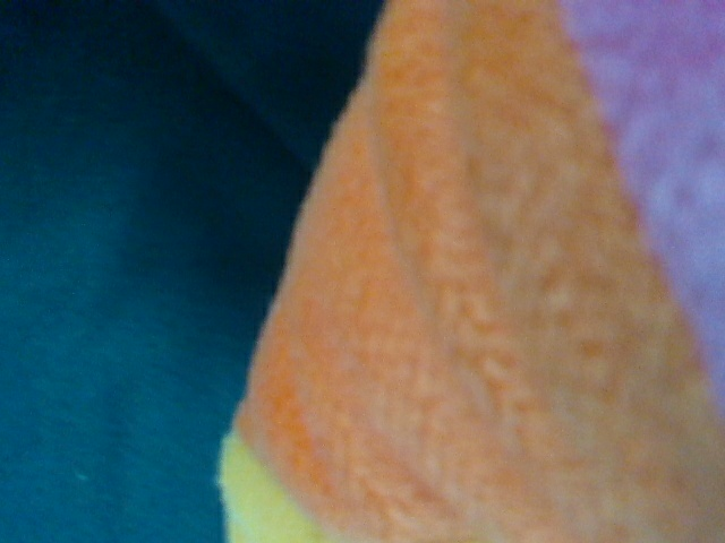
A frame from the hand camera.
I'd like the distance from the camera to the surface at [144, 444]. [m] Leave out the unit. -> 0.201
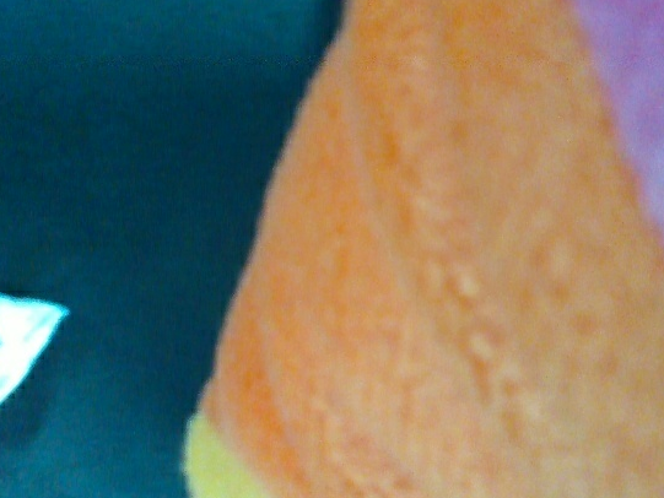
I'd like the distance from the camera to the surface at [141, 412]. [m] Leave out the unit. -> 0.188
